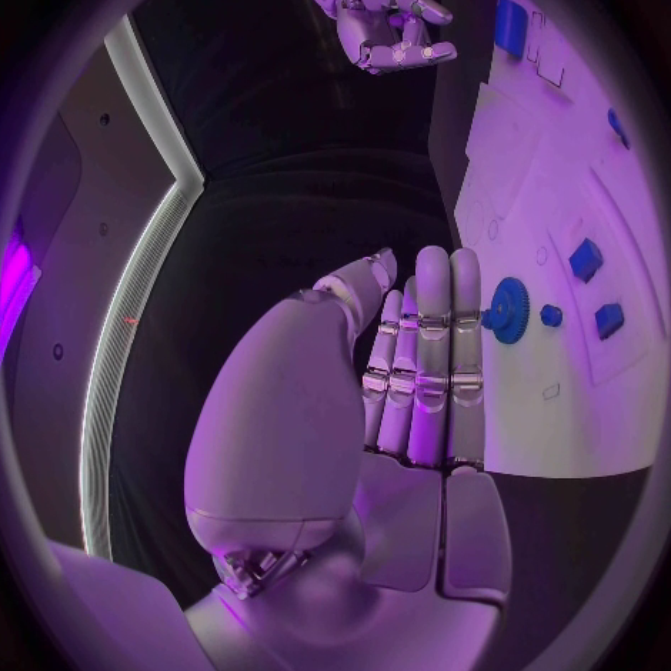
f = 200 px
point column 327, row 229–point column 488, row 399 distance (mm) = 708
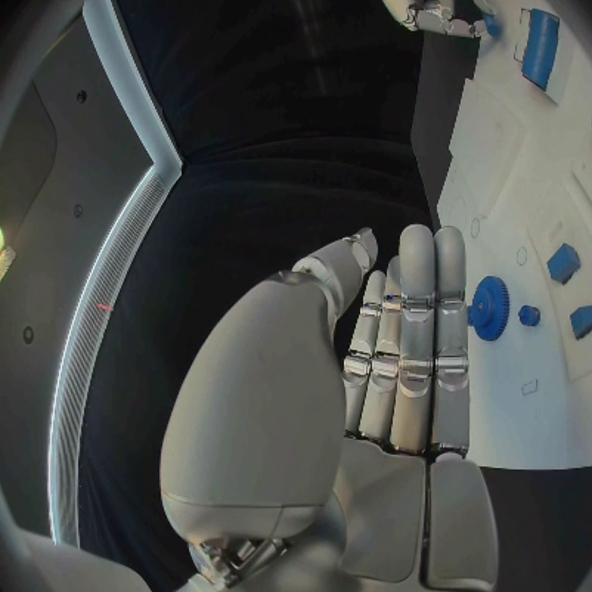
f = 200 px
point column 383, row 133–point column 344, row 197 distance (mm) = 445
